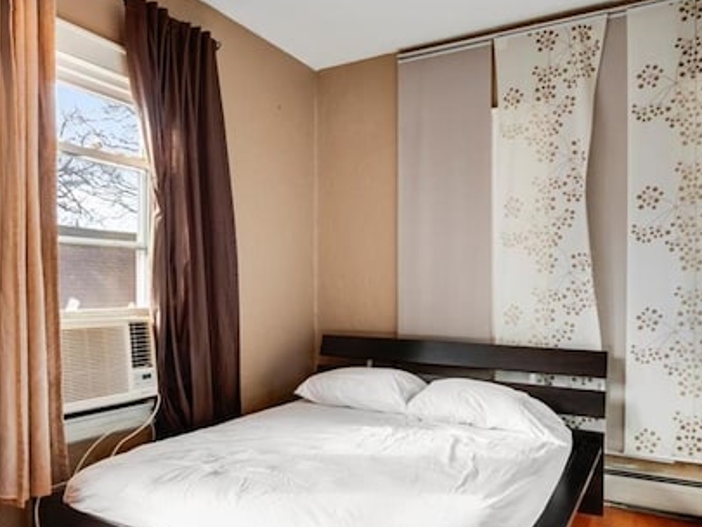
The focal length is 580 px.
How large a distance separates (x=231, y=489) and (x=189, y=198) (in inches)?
55.5

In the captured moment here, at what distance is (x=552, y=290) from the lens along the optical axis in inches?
121

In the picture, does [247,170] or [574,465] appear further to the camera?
[247,170]

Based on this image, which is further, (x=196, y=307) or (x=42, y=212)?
(x=196, y=307)

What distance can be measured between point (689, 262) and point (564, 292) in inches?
21.3

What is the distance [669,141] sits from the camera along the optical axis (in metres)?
2.86

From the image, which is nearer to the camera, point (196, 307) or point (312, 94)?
point (196, 307)

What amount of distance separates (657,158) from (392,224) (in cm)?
139

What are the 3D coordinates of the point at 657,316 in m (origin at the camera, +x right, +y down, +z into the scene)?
(1.43, 0.25, 2.86)

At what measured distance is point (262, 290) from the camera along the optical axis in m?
3.28

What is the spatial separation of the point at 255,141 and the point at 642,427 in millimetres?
2444

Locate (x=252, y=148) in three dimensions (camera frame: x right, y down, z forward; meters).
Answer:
(-0.56, -0.65, 3.21)

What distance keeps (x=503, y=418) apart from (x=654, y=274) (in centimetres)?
102

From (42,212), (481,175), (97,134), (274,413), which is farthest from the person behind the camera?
(481,175)

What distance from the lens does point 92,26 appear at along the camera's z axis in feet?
7.45

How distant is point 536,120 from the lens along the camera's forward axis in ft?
10.3

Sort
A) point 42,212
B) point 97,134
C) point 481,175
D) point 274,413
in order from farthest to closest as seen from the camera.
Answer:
point 481,175
point 274,413
point 97,134
point 42,212

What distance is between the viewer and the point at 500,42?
322 centimetres

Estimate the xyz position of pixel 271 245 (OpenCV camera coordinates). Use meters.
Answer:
(-0.48, -0.11, 3.36)

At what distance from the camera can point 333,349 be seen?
11.5 ft

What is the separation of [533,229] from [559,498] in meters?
1.47

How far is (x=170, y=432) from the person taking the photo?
2478mm

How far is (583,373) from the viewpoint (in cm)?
288
